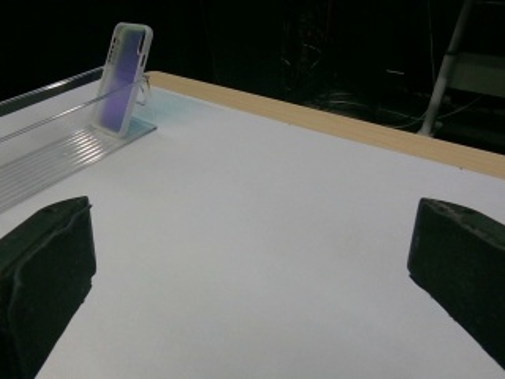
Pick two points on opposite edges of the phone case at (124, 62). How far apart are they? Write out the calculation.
True span ≈ 14.2 cm
Opposite edges: (107, 130), (135, 24)
Apparent span = sqrt((135 - 107)^2 + (130 - 24)^2) = 110 px
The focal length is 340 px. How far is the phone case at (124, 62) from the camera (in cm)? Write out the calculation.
Distance = focal length * true span / apparent span = 340 * 14.2 / 110 = 43.9 cm
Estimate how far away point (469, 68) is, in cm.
132.1
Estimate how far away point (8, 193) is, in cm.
38.1
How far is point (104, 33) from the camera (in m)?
1.199
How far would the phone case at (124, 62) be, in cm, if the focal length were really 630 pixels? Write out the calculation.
Distance = focal length * true span / apparent span = 630 * 14.2 / 110 = 81.3 cm
